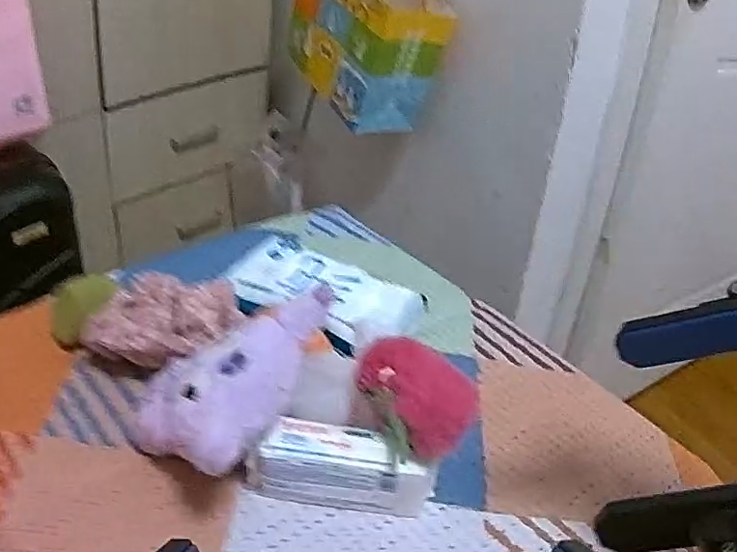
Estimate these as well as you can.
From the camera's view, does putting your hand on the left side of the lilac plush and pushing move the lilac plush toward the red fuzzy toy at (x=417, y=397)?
Yes.
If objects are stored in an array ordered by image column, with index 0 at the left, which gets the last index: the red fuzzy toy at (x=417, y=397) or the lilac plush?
The red fuzzy toy.
